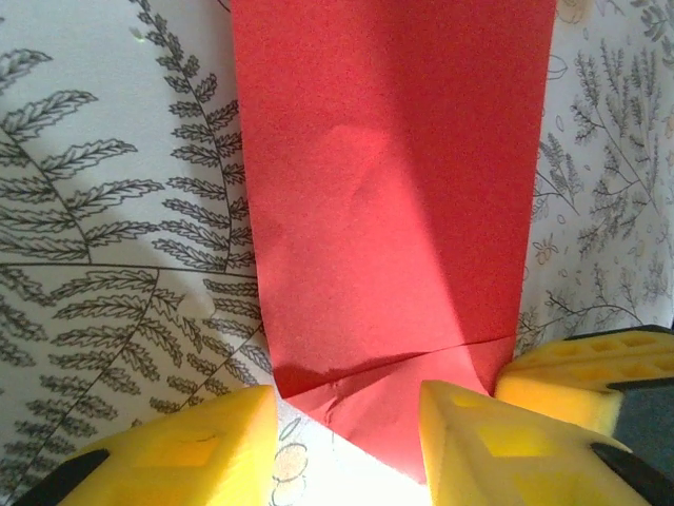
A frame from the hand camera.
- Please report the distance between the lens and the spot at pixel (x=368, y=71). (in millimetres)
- About 94 mm.
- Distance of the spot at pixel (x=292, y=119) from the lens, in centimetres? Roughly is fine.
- Its depth is about 9 cm.
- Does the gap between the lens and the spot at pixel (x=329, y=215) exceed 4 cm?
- yep
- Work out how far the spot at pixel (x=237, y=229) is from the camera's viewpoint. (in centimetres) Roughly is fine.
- Approximately 9 cm.
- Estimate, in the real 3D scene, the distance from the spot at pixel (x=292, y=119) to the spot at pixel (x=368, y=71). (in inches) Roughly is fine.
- The distance is about 1 in.
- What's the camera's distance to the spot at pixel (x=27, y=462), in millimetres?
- Looks like 71 mm.
